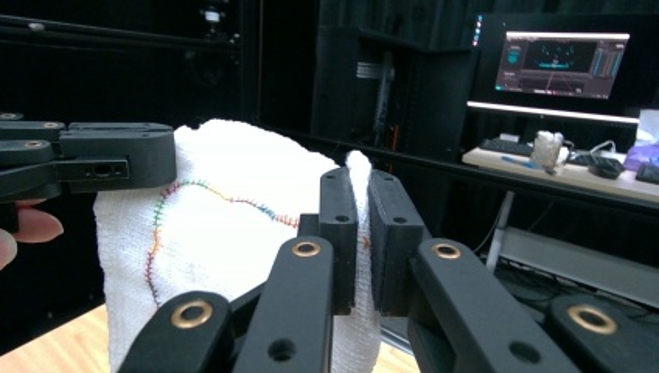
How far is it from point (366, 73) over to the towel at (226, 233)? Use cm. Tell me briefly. A straight line from point (366, 73) to the towel at (226, 233) would be 174.4 centimeters long.
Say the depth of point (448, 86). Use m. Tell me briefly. The range from the camera to point (448, 86) is 1.491 meters.
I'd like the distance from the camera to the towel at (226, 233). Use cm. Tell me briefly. Seen from the camera, the towel at (226, 233) lies at a depth of 14.0 centimeters.
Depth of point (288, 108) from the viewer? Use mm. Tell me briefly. The range from the camera to point (288, 108) is 1366 millimeters.
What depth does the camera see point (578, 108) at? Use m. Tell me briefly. Relative to the camera, point (578, 108) sits at a depth of 1.221 meters.
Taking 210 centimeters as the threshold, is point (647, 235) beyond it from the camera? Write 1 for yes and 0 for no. 0
